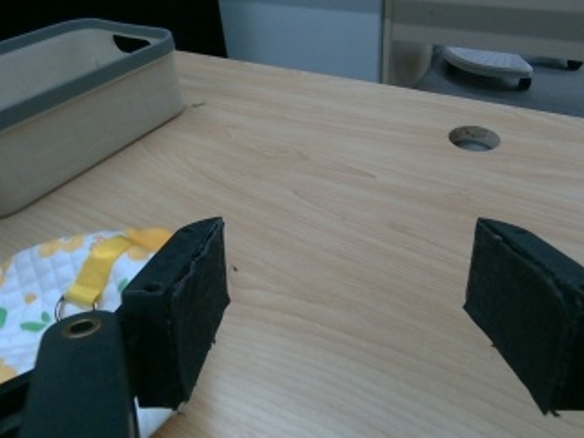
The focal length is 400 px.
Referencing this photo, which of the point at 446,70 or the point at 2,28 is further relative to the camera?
the point at 446,70

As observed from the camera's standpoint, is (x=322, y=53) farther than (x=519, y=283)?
Yes

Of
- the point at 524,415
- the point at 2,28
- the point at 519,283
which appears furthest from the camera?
the point at 2,28

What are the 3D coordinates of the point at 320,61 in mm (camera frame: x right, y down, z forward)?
(109, -601, 1501)

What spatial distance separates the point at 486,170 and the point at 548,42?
1.114 metres

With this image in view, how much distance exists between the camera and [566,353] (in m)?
0.064

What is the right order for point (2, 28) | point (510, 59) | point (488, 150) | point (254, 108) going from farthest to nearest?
1. point (510, 59)
2. point (2, 28)
3. point (254, 108)
4. point (488, 150)

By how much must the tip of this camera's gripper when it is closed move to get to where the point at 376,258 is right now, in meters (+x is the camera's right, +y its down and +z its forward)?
(0.046, 0.022, 0.171)

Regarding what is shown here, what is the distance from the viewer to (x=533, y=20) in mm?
1135

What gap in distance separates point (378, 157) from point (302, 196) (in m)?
0.089

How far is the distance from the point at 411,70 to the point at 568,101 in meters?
0.615

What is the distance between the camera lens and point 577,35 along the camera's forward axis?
3.591ft

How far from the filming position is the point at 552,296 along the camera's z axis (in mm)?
67

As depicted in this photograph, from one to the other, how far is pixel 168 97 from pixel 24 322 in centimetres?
30.8

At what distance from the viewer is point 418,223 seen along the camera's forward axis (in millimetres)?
304

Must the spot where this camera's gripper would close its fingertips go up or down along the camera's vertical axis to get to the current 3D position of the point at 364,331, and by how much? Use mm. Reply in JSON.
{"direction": "down", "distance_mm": 62}

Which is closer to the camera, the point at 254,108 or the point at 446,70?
the point at 254,108

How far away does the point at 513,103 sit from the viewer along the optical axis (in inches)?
59.10

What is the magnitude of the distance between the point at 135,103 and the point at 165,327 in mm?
411

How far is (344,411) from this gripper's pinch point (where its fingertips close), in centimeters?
13.4

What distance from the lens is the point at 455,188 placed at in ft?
1.084

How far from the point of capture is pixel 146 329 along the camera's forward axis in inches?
2.67

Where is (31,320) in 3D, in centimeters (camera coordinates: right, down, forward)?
(-14.1, 5.5, 22.2)

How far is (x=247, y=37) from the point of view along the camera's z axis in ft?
5.316

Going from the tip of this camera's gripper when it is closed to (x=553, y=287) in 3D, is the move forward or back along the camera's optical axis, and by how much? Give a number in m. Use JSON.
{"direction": "back", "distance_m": 0.045}

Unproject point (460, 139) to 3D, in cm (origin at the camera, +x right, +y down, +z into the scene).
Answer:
(16.8, -7.9, 38.6)

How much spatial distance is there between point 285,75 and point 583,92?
1542 mm
